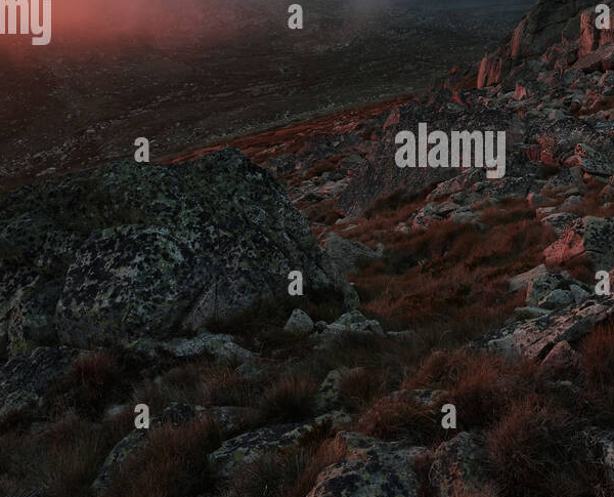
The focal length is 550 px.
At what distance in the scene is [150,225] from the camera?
11582mm

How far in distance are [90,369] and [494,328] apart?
5995mm

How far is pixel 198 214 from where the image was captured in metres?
11.8

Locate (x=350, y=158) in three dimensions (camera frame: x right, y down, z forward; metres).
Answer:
(4.30, -8.38, 51.04)

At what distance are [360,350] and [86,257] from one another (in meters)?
5.79

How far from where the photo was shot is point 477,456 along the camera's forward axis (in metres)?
4.38

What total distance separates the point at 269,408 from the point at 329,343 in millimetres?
2181

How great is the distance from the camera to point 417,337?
8538 millimetres

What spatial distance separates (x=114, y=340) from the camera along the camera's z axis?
1032 cm

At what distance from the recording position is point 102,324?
1051 centimetres

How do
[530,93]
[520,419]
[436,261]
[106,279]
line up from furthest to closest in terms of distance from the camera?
[530,93] → [436,261] → [106,279] → [520,419]

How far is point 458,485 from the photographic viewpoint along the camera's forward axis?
13.6 ft

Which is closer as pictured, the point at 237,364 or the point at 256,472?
the point at 256,472

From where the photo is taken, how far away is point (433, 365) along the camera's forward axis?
644 cm

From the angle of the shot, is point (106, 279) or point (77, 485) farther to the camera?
point (106, 279)

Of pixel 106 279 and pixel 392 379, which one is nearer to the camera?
pixel 392 379

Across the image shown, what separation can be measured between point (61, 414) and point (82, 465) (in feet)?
6.57

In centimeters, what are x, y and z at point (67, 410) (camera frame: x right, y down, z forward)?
(-302, 211, 872)

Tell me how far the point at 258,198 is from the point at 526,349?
302 inches

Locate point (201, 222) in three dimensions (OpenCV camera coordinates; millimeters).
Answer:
(-1897, -551, 11668)

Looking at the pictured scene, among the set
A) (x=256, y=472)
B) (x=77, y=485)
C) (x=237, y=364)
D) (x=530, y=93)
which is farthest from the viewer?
(x=530, y=93)

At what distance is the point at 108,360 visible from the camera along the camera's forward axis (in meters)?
9.51

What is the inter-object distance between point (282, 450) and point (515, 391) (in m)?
2.29
